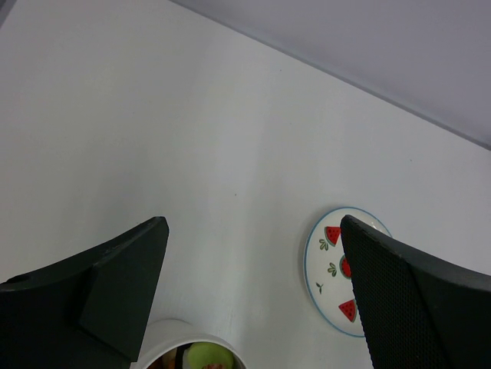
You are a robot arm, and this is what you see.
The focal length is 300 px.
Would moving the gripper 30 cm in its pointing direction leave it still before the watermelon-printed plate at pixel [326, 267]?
No.
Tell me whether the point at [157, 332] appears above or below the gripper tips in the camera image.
Below.
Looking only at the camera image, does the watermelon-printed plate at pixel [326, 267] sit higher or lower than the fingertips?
Lower.
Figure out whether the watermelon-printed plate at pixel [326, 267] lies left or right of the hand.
Right.
